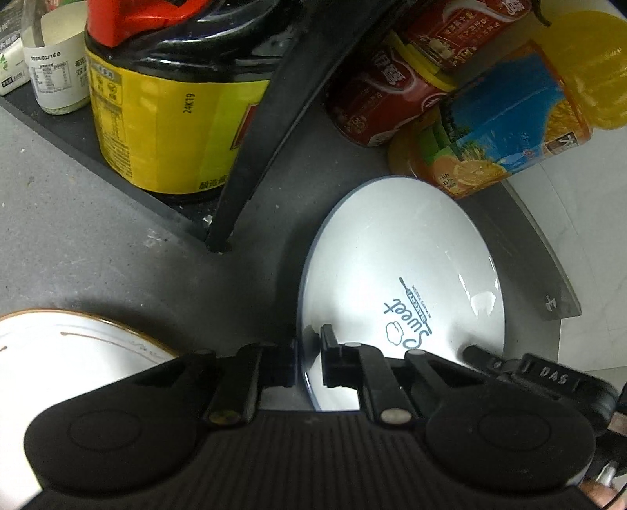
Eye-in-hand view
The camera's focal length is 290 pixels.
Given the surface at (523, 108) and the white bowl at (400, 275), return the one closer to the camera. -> the surface at (523, 108)
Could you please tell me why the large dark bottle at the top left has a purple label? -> Its label is actually yellow.
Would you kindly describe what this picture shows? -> A black gripper reaches toward a white dish with blue lettering on a grey surface, with bottles, cans and another white dish around it.
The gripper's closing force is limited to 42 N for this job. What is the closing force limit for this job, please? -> 42 N
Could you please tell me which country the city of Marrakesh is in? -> Morocco
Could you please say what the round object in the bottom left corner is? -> A white dish with a brownish-gold rim.
